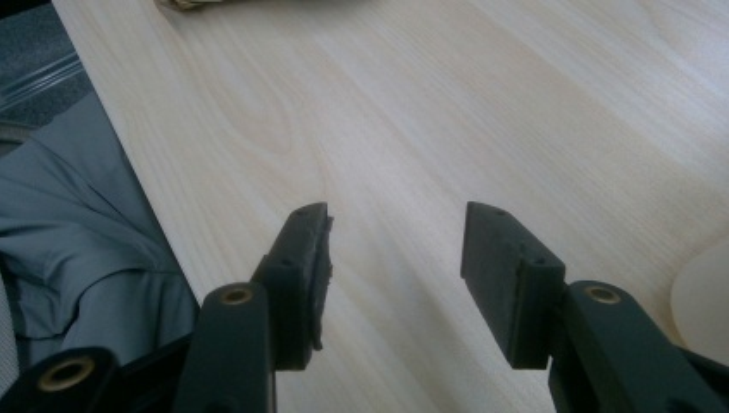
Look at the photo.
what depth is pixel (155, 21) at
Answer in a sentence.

Pixel (155, 21) lies at roughly 8.7 inches from the camera.

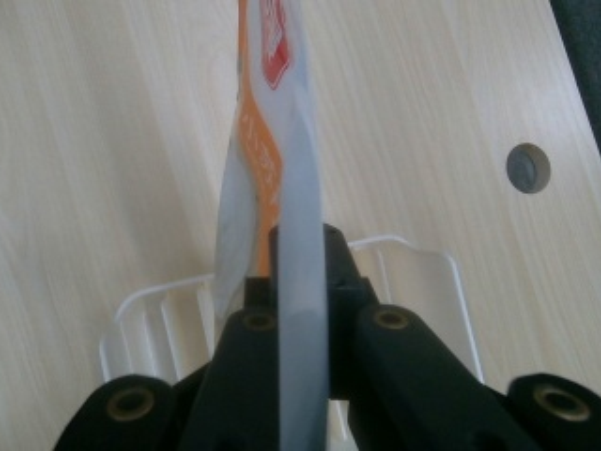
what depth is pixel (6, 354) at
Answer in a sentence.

Pixel (6, 354) lies at roughly 11.4 inches from the camera.

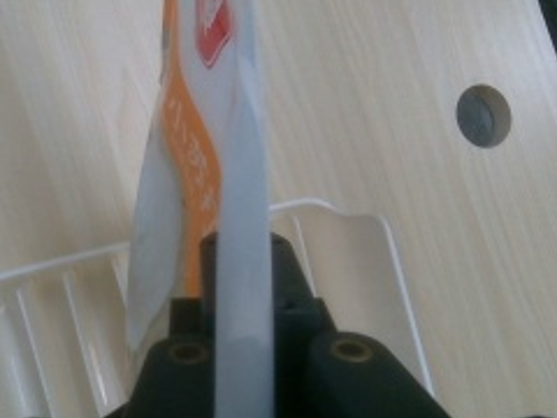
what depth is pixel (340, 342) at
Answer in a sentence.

Pixel (340, 342) lies at roughly 3.0 inches from the camera.

